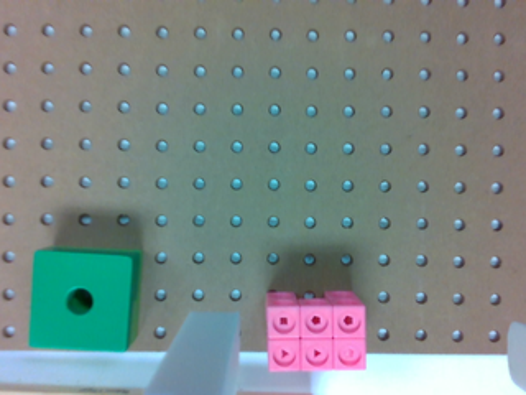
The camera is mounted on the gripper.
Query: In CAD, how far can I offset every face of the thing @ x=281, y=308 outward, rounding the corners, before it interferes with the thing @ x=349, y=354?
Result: 0.022 m
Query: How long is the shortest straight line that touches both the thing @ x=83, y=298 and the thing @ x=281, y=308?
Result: 0.082 m
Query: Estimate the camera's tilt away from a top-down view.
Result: 1 degree
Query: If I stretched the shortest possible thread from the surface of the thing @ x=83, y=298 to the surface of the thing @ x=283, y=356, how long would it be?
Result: 0.085 m
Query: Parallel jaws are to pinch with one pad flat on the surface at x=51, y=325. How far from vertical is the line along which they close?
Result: 2 degrees
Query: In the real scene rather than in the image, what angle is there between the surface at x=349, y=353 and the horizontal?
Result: 9 degrees
